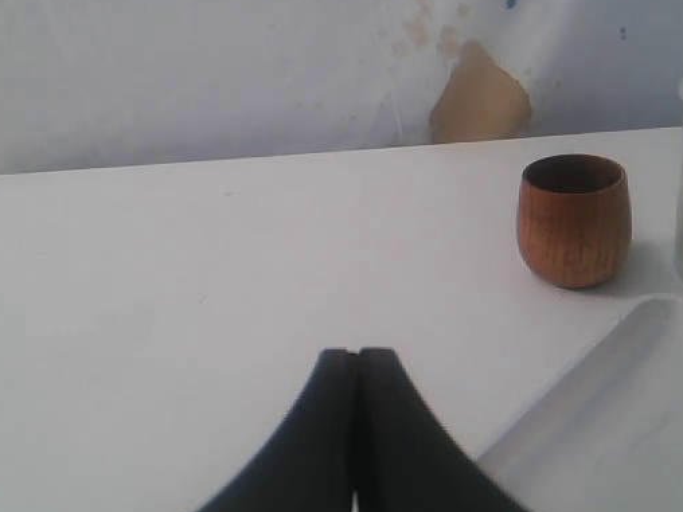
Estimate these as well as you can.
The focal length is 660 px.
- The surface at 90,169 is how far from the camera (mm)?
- 777 mm
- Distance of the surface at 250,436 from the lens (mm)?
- 376 mm
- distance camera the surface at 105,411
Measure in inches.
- 16.1 in
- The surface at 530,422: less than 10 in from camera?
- No
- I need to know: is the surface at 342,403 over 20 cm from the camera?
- No
